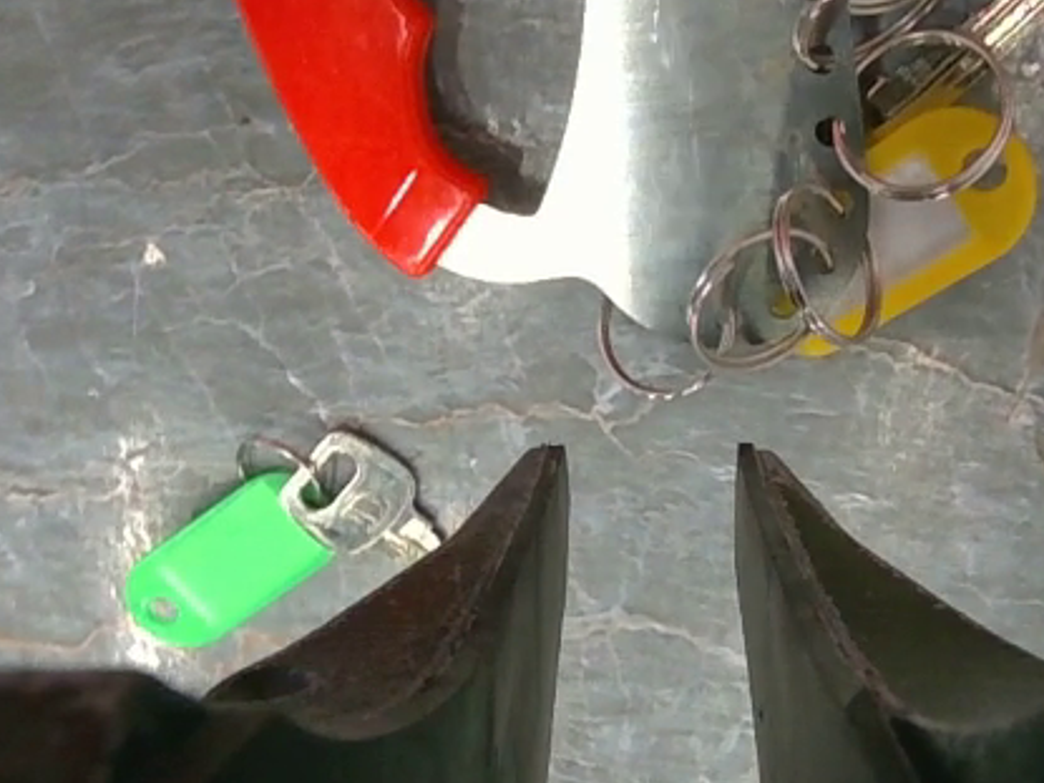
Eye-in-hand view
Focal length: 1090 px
Q: A curtain is lowered over the photo from its top edge. Which of the yellow tag near column 939, row 242 or the green tag near column 235, row 560 gets covered first?
A: the yellow tag
Q: If the yellow tag near column 939, row 242 drifted to the right in the image and the green tag near column 235, row 560 didn't move, would the two get closer horizontally?
A: no
Q: Moving the green tag near column 235, row 560 away from the photo's centre by pulling: which side is the puller on, right or left?
A: left
Q: If a level laser beam moves upward across the image from its bottom, which of the green tag near column 235, row 560 or the yellow tag near column 939, row 242 does it cross first?
A: the green tag
